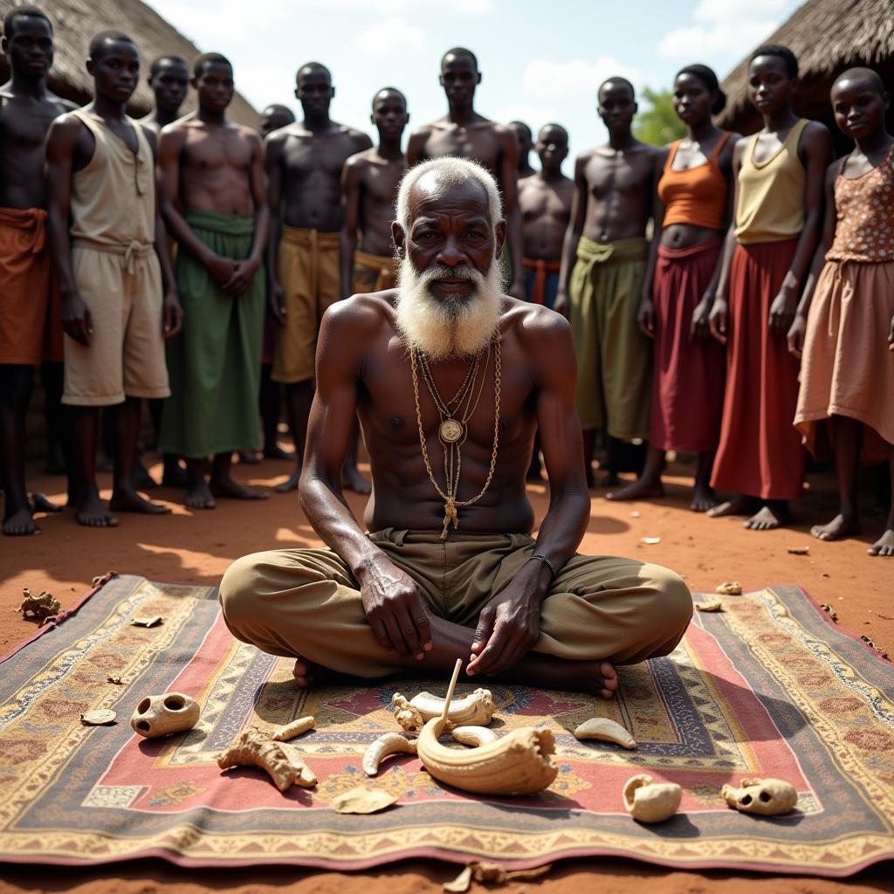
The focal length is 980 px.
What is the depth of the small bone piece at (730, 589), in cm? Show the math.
Edges: (715, 588), (742, 588)
Real size ≈ 12.4 cm
Size in the image = 742 - 715 = 27 px
Distance = focal length × real size / size in the image = 980 × 12.4 / 27 = 450.1 cm
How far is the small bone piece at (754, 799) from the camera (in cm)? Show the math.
Edges: (721, 796), (797, 796)
Real size ≈ 18.7 cm
Size in the image = 797 - 721 = 76 px
Distance = focal length × real size / size in the image = 980 × 18.7 / 76 = 241.1 cm
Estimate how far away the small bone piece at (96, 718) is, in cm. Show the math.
Edges: (80, 717), (116, 717)
Real size ≈ 11.0 cm
Size in the image = 116 - 80 = 36 px
Distance = focal length × real size / size in the image = 980 × 11.0 / 36 = 299.4 cm
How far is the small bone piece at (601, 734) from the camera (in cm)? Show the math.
Edges: (573, 731), (636, 744)
Real size ≈ 18.1 cm
Size in the image = √((636 - 573)² + (744 - 731)²) = 64 px
Distance = focal length × real size / size in the image = 980 × 18.1 / 64 = 277.2 cm
